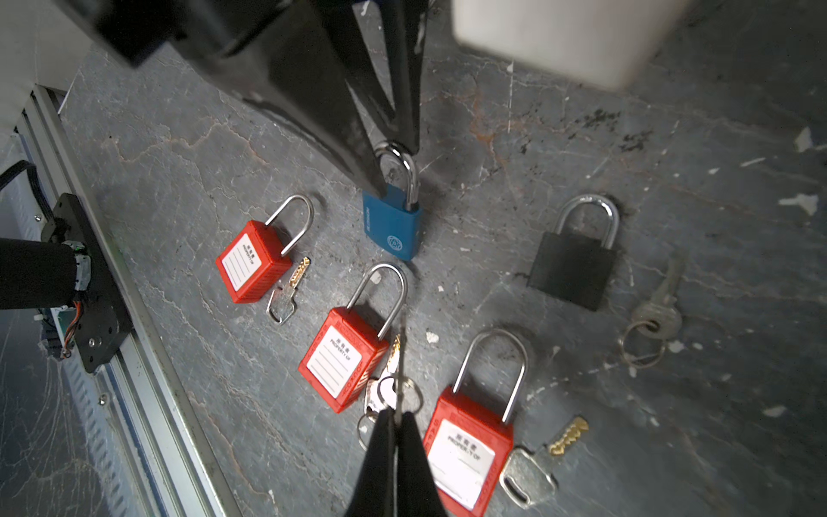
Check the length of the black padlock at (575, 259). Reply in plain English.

Taking its longest dimension, the black padlock at (575, 259) measures about 5.0 centimeters.

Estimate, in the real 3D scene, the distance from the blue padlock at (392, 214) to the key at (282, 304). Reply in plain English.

The real-world distance between the blue padlock at (392, 214) and the key at (282, 304) is approximately 10.9 centimeters.

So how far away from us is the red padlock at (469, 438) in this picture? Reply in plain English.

The picture puts the red padlock at (469, 438) at a depth of 14.1 centimeters.

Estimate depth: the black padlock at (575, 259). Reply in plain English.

The range from the camera to the black padlock at (575, 259) is 13.9 centimeters.

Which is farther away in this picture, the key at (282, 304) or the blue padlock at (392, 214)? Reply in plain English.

Of the two, the key at (282, 304) and the blue padlock at (392, 214), the farther is the key.

